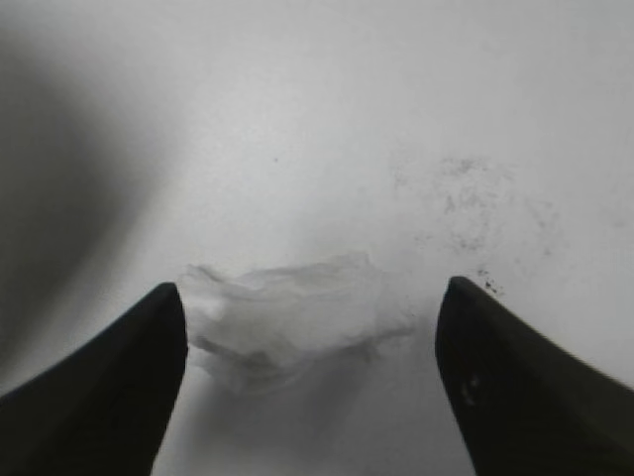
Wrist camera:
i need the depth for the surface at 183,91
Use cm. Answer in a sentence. Its depth is about 16.6 centimetres.
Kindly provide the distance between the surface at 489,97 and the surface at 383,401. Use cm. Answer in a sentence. That's roughly 10.9 centimetres.
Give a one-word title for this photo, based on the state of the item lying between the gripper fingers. Crumpled
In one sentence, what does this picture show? A crumpled, whitish, slightly see-through piece of thin material lies on a pale surface with dark smudges, between two dark gripper fingers.
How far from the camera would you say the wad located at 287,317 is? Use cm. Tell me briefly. Somewhere near 16.0 centimetres.
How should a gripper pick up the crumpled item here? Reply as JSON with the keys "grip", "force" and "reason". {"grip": "pinch the crumpled item between the two fingers", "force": "gentle", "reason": "it looks thin and flimsy, so it could tear or slip"}
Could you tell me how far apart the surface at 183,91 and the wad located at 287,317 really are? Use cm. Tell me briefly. Close to 8.4 centimetres.
